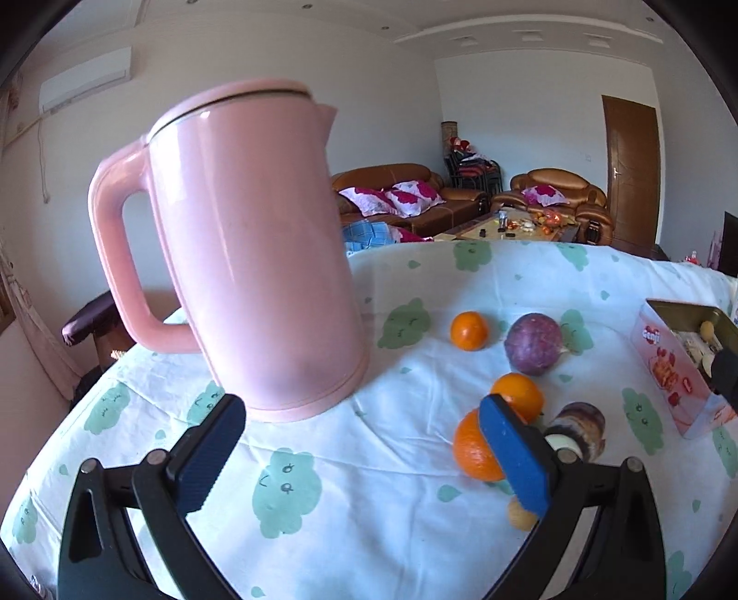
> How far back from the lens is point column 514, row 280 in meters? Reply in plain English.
It's roughly 0.271 metres from the lens.
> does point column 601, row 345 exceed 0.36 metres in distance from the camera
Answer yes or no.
no
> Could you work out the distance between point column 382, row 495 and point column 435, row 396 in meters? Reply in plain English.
Approximately 0.087 metres.
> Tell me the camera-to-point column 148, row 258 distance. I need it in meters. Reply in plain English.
Estimated at 1.679 metres.
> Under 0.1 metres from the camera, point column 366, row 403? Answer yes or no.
no
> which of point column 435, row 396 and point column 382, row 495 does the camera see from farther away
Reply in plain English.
Point column 435, row 396 sits farther back.
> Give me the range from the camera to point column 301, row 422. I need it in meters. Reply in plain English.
Maybe 0.200 metres.
